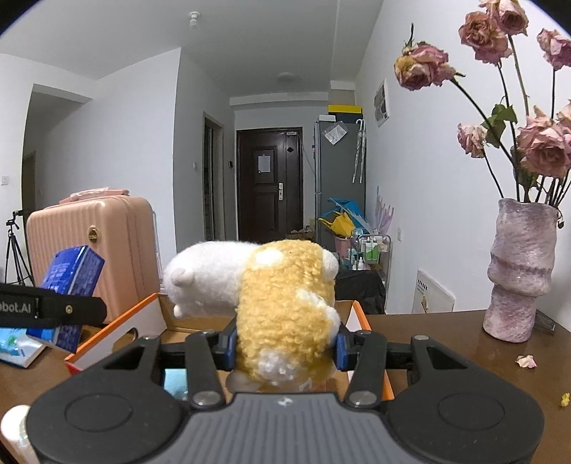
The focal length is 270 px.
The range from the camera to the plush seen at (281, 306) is 11 centimeters.
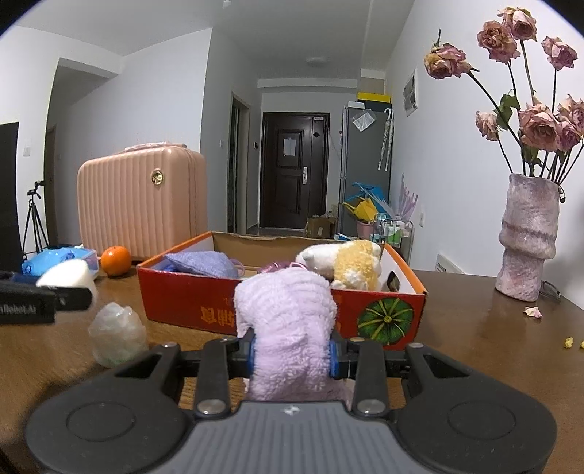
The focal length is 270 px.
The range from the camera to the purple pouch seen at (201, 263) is 32 centimeters.
